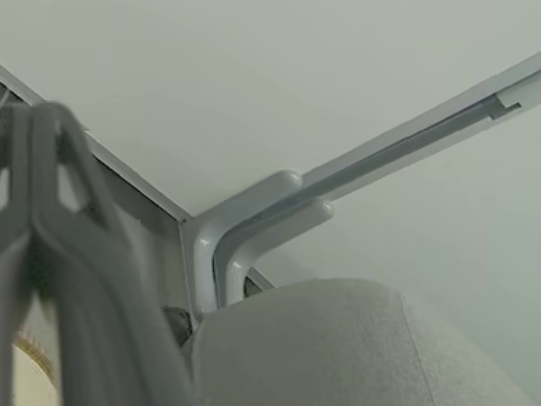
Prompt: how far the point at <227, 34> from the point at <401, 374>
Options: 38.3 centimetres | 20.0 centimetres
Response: 38.3 centimetres

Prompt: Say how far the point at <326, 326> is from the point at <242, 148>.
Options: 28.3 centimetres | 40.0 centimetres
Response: 28.3 centimetres

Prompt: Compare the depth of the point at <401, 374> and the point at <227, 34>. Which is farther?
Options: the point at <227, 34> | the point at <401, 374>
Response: the point at <227, 34>

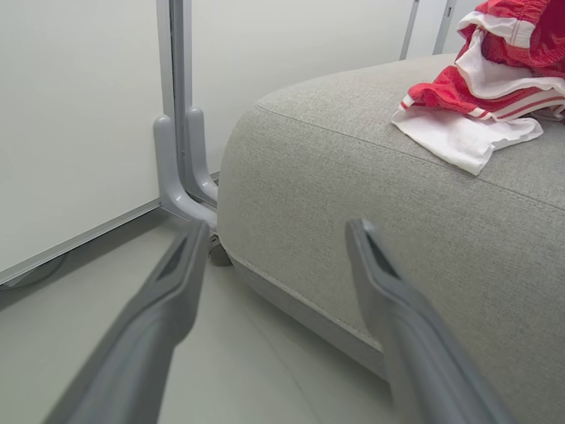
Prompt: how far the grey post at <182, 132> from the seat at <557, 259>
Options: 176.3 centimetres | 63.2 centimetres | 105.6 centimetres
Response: 63.2 centimetres

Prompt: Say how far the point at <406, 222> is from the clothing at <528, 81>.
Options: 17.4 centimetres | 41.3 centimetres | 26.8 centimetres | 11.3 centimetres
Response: 17.4 centimetres

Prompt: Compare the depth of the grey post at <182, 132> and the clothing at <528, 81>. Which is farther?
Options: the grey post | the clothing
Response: the grey post

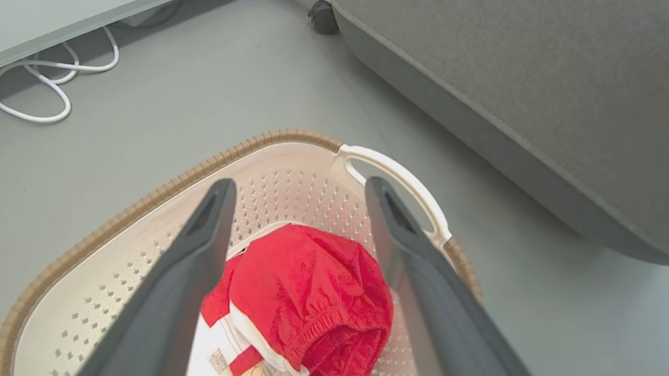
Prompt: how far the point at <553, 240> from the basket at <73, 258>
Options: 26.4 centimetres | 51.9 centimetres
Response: 51.9 centimetres

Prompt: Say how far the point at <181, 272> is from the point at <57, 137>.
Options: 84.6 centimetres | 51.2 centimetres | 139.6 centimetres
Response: 51.2 centimetres

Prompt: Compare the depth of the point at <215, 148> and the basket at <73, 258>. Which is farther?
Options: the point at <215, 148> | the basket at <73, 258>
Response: the point at <215, 148>

